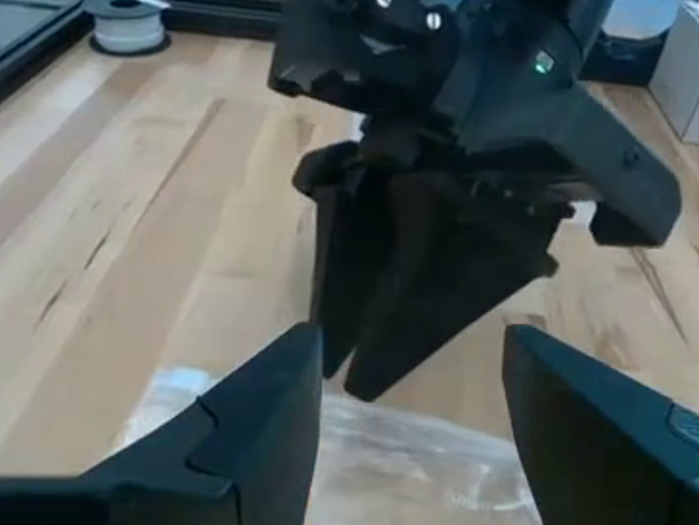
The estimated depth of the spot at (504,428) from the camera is 255 millimeters.
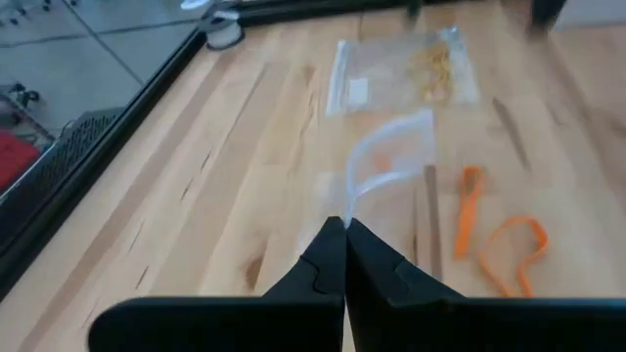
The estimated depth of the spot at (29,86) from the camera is 2582 millimeters.
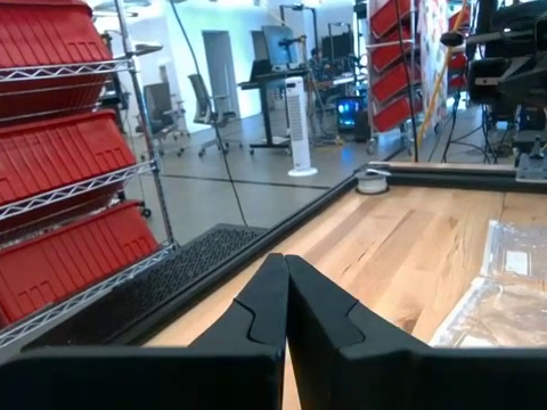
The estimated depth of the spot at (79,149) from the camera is 1126 millimeters.
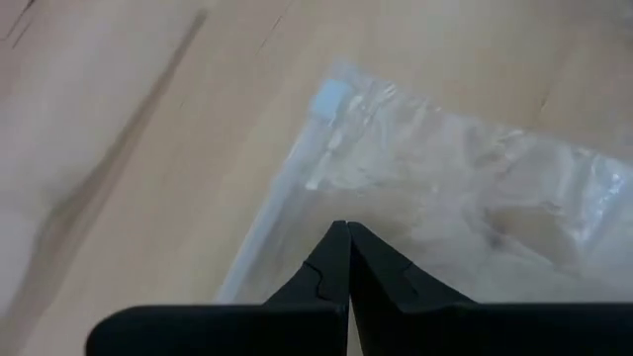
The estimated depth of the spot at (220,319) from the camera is 35 millimeters.
